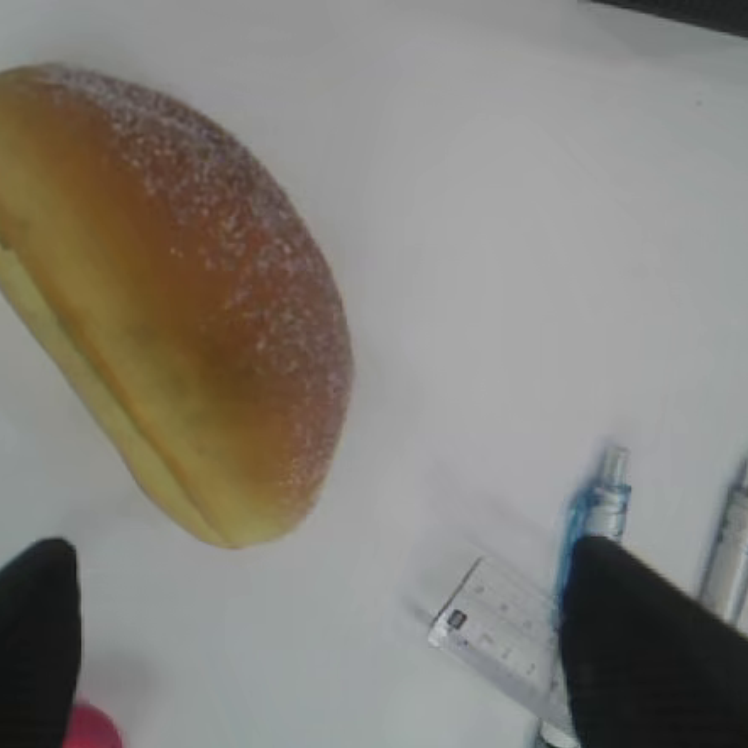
1. Turn this picture through a half turn: is the roll seen at [154, 258] then on the right or left of it?
A. right B. left
A. right
2. Consider two statements: the roll seen at [154, 258] is to the right of the pen seen at [601, 506], and the roll seen at [154, 258] is to the left of the pen seen at [601, 506]. Which statement holds, the first claim or the second claim?
A. the second claim B. the first claim
A. the second claim
3. Sorting the roll seen at [154, 258] and the pen seen at [601, 506] by pixel row counted from the top, largest first, which ends up first in the list: the pen seen at [601, 506] or the roll seen at [154, 258]?
A. the roll B. the pen
B. the pen
4. If a fog effect that thickens with distance were added to this image, which of the pen seen at [601, 506] or the roll seen at [154, 258] would look more washed out?
A. the pen B. the roll
A. the pen
5. If the pen seen at [601, 506] were moved to the opposite side of the gripper, would it then be to the left of the gripper from the camera's view?
A. no B. yes
B. yes
